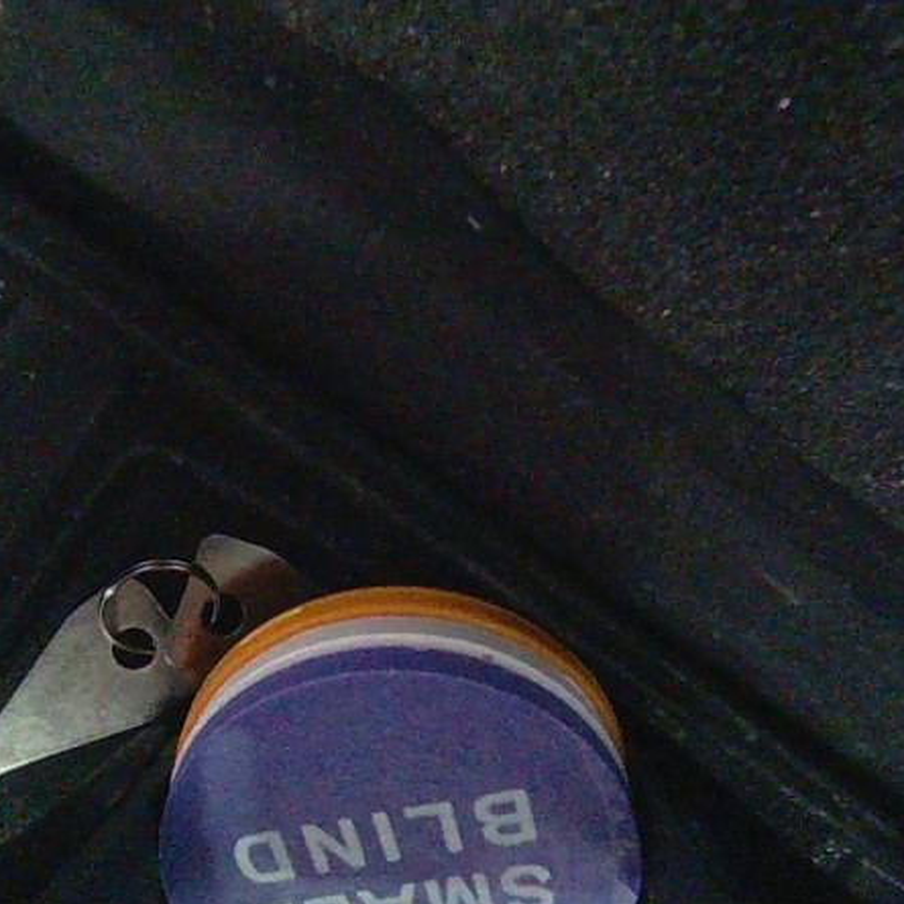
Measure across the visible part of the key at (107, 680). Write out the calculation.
Physical size ≈ 1.6 cm
Opposite edges: (61, 626), (145, 723)
Apparent size = sqrt((145 - 61)^2 + (723 - 626)^2) = 128 px
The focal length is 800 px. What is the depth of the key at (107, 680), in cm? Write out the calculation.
Distance from the camera = focal length * physical size / apparent size = 800 * 1.6 / 128 = 10.0 cm
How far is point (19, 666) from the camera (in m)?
0.094
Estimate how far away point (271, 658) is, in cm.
8.4
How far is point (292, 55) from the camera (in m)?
0.080
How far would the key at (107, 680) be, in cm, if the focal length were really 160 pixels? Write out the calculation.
Distance from the camera = focal length * physical size / apparent size = 160 * 1.6 / 128 = 2.0 cm
